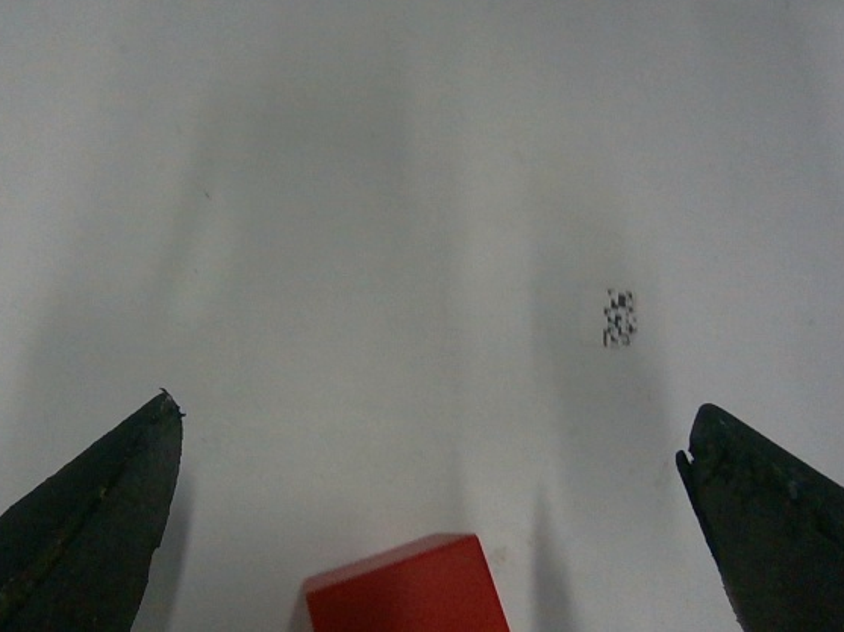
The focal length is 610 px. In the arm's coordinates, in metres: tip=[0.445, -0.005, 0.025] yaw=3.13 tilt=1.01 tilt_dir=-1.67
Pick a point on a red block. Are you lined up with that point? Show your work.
Red block: at (408, 588)
Where the gripper would land if it went straight down: (383, 474)
Error right in the image ≈ 0.002 m
Error up in the image ≈ -0.026 m
Image right, in the arm's axes = (cos(yaw), sin(yaw)) = (cos(3.13), sin(3.13)) = (-1.000, 0.012)
Image up, in the arm's axes = (-sin(yaw), cos(yaw)) = (-0.012, -1.000)
Move = error right × image right + error up × image up = 0.002 × (-1.000, 0.012) + (-0.026) × (-0.012, -1.000) = (-0.002, 0.026) m
Target = tip + move = (0.445, -0.005) + (-0.002, 0.026) = (0.443, 0.021) m
Length of the move = √((-0.002)² + 0.026²) = 0.026 m
Lined up (within 0.02 m)? 0.026 ≥ 0.02, so no
